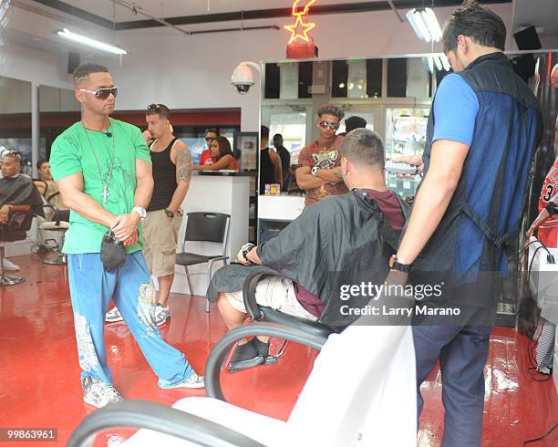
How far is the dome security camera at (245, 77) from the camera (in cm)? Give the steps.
Endpoints: (245, 61), (245, 94)
Actual size ≈ 32.2 cm
Size in pixels = 94 − 61 = 33 px
Focal length ≈ 520 px
Depth = focal length × actual size ÷ size in pixels = 520 × 32.2 ÷ 33 = 507.4 cm
